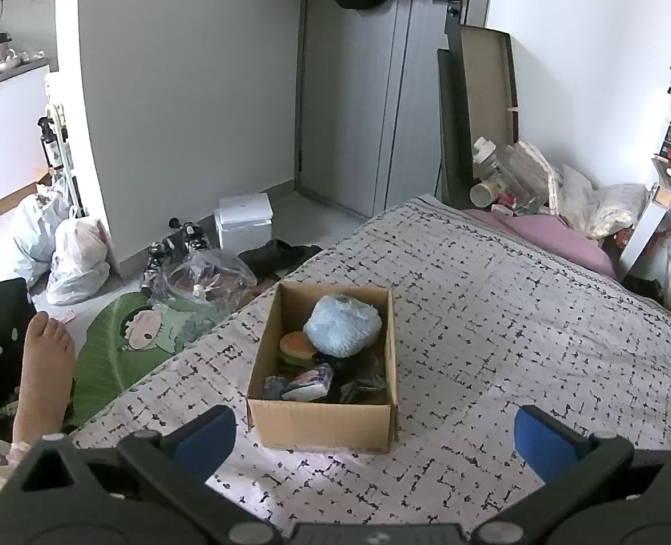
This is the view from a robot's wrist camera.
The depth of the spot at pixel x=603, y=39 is 86 cm.
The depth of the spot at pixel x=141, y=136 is 124 cm.
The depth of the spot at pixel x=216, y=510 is 6 cm.
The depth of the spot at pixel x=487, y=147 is 93 cm.
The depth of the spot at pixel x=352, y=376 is 50 cm.
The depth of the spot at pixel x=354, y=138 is 160 cm.
